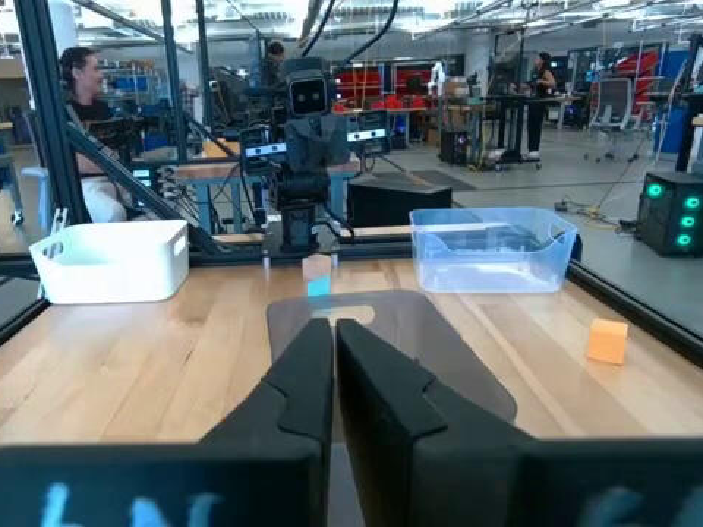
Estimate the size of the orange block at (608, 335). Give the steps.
Actual size ~ 3.8 cm
Endpoints: (605, 361), (610, 321)
Size in pixels = sqrt((610 - 605)**2 + (361 - 321)**2) = 40 px
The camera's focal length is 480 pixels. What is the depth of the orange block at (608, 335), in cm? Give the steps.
Depth = focal length * actual size / size in pixels = 480 * 3.8 / 40 = 45.6 cm
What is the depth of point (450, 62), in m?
4.561
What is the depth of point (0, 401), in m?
0.446
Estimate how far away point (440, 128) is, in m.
4.703
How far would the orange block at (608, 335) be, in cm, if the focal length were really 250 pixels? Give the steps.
Depth = focal length * actual size / size in pixels = 250 * 3.8 / 40 = 23.8 cm
